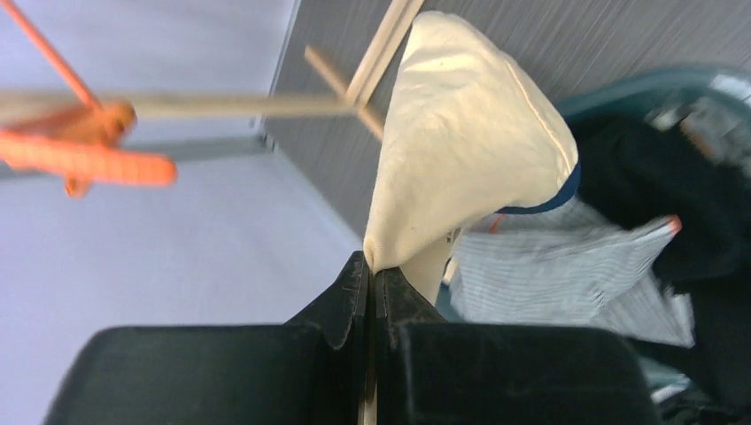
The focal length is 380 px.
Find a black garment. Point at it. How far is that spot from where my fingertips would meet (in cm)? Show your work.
Where the fingertips would meet: pixel (368, 260), depth ≈ 14.9 cm
Black garment: pixel (650, 179), depth ≈ 27.5 cm
Forward = object depth − fingertip depth = 27.5 − 14.9 = 12.6 cm
Right of the fingertips ≈ 20.3 cm
Down from the fingertips ≈ -4.4 cm
Total distance = √(forward² + right² + down²) = √(12.6² + 20.3² + (-4.4)²) = 24.3 cm
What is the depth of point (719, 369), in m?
0.260
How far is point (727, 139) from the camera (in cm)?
27.8
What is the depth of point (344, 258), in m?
0.691
